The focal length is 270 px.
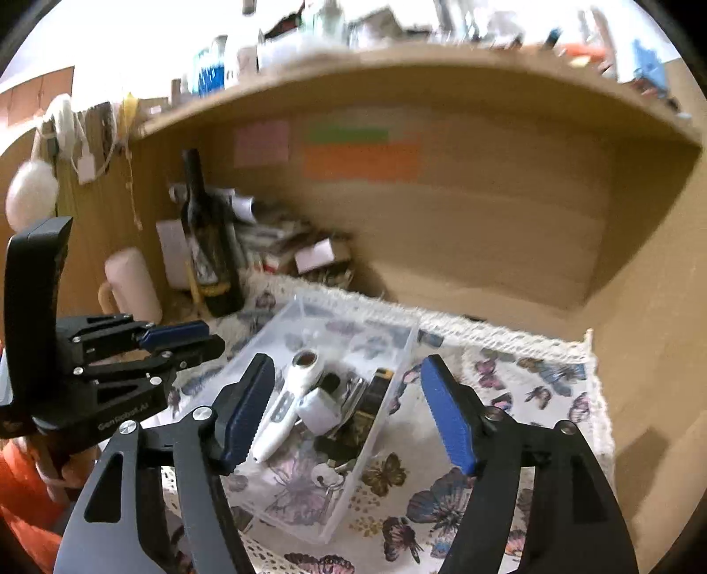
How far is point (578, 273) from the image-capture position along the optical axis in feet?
1.045

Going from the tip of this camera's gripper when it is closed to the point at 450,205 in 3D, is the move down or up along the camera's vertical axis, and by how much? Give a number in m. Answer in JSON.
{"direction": "up", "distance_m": 0.169}

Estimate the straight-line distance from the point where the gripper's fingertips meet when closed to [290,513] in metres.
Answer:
0.175

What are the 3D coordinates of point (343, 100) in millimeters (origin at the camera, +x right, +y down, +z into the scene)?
(-5, -270, 314)

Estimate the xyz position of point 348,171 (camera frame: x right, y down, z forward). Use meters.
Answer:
(0.004, -0.202, 0.425)

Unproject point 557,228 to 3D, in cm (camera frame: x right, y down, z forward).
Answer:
(31.7, -9.7, 31.1)

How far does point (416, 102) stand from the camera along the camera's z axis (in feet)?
1.036

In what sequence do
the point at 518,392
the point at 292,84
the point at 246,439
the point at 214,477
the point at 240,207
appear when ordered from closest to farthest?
the point at 214,477
the point at 246,439
the point at 292,84
the point at 518,392
the point at 240,207

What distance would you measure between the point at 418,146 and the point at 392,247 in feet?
0.584

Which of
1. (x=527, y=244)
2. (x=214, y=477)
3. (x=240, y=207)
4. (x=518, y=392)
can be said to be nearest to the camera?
(x=214, y=477)

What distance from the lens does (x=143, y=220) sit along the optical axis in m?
0.406

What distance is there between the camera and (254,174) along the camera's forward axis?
19.87 inches

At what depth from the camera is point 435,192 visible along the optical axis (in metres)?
0.382

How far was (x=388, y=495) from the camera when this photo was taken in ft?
0.639

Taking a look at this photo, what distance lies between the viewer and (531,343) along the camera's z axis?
327mm

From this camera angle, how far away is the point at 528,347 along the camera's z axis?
32.7 cm

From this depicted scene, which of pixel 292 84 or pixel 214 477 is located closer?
pixel 214 477

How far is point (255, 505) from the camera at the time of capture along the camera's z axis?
184mm

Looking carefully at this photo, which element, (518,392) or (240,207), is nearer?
(518,392)

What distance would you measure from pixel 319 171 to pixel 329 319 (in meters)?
0.256

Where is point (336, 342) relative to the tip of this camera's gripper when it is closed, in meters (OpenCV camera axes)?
(-0.015, 0.034, 0.252)

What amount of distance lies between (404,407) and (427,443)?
0.054 m

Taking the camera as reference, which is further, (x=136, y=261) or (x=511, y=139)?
(x=136, y=261)

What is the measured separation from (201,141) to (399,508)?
2.357 feet

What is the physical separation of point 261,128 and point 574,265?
1.984 ft

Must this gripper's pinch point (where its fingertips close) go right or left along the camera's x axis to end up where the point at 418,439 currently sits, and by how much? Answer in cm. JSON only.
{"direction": "right", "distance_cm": 7.3}

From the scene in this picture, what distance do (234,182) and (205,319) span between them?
305 mm
